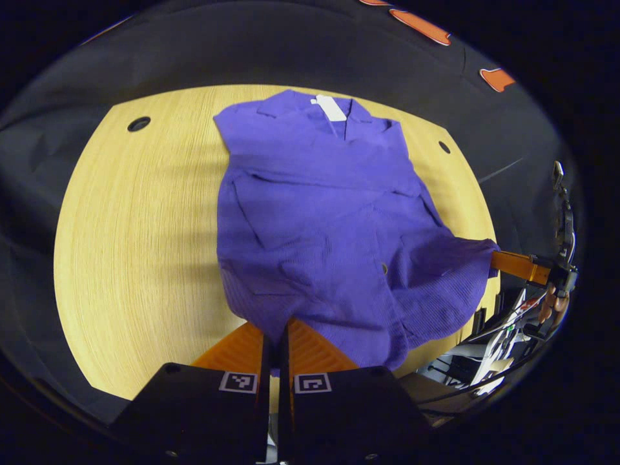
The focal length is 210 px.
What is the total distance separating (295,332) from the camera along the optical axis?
118 millimetres

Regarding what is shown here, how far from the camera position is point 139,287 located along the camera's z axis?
211mm

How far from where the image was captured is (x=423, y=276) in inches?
12.44

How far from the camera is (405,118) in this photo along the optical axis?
1.769 feet

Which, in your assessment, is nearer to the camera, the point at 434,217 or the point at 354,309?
the point at 354,309

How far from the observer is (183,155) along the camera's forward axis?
293 millimetres

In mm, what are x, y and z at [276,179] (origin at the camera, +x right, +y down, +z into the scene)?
(-50, -95, 313)

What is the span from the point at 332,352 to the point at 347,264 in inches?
8.51

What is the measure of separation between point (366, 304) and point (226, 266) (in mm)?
215

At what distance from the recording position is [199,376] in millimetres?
56

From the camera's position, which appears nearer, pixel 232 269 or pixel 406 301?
pixel 232 269

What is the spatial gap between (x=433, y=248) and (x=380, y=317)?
6.97 inches

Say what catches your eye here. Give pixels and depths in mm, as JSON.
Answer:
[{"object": "bench", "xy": [138, 245], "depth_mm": 228}]

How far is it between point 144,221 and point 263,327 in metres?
0.27

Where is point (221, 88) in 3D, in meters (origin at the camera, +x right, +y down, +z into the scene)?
(-0.200, -0.424, 0.370)

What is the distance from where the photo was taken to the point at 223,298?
0.25m

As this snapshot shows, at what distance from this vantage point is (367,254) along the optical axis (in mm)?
319

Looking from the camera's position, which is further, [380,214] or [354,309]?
[380,214]
